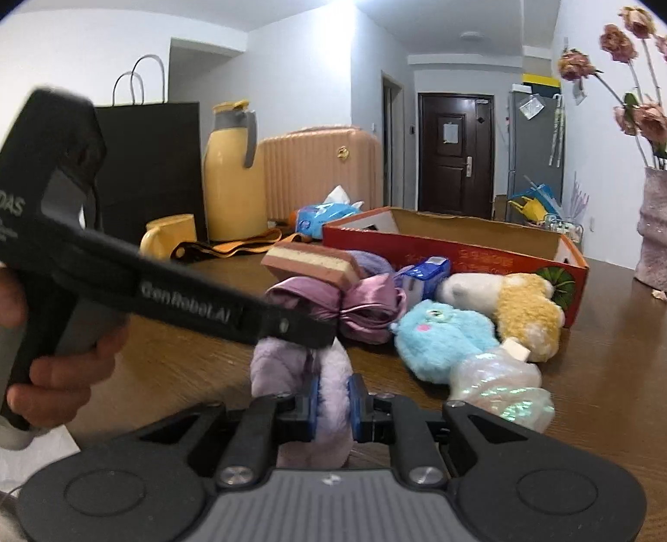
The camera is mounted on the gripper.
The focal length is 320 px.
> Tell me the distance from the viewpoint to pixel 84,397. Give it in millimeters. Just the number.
114
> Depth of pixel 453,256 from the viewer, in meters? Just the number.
0.336
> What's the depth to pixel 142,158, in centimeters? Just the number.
52.5
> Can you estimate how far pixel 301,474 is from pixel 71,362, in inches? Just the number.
4.7
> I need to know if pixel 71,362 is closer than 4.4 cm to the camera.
no
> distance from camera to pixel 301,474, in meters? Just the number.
0.053
